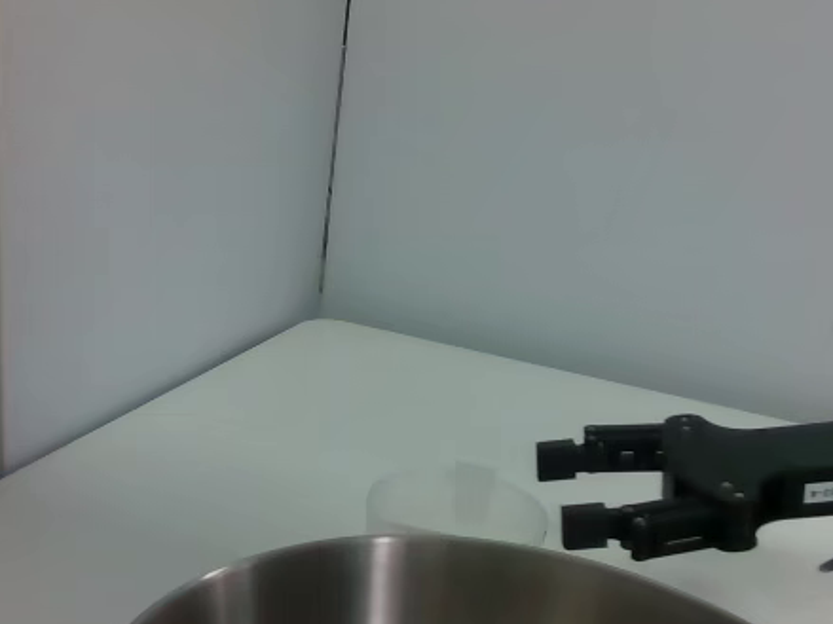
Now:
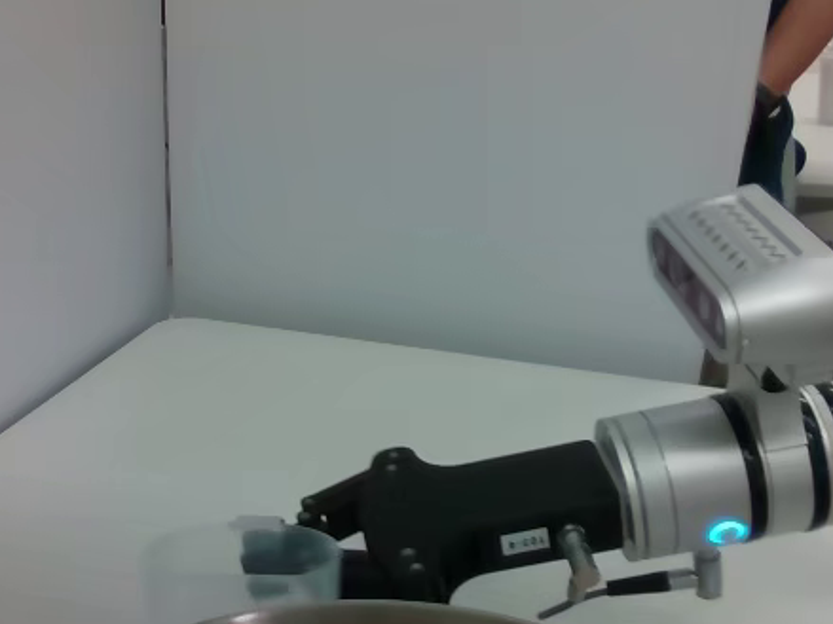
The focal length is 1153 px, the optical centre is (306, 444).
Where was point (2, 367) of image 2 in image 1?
[166, 337]
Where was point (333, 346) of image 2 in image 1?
[468, 357]
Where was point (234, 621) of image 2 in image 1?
[374, 541]
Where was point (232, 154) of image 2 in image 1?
[393, 170]
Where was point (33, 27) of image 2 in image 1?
[232, 32]
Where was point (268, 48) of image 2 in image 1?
[440, 73]
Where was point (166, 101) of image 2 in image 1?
[337, 115]
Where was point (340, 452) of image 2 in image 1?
[467, 448]
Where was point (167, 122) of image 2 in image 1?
[336, 135]
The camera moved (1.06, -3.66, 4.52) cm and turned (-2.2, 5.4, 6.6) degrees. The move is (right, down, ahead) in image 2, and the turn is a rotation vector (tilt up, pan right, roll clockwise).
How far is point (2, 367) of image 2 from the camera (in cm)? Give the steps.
In image 1: (166, 337)
Lens distortion: small
Without the rotation = (166, 337) rotated by (2.2, -5.4, -6.6) degrees = (39, 314)
Parallax in y = 314 - 367 = -53 px
Pixels from centre = 314 - 444 = -130 px
Depth = (focal length * move down - pixels from centre * move ahead) / parallax = (1153 * (-3.66) - (-130) * 4.52) / (-53) = (-4219.98 - (-587.6)) / (-53) = -3632.38 / (-53) = 68.5 cm
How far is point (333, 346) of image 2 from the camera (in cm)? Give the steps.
In image 1: (468, 357)
Lens distortion: small
Without the rotation = (468, 357) rotated by (2.2, -5.4, -6.6) degrees = (345, 302)
Parallax in y = 302 - 346 = -44 px
Pixels from centre = 302 - 444 = -142 px
Depth = (focal length * move down - pixels from centre * move ahead) / parallax = (1153 * (-3.66) - (-142) * 4.52) / (-44) = (-4219.98 - (-641.84)) / (-44) = -3578.14 / (-44) = 81.3 cm
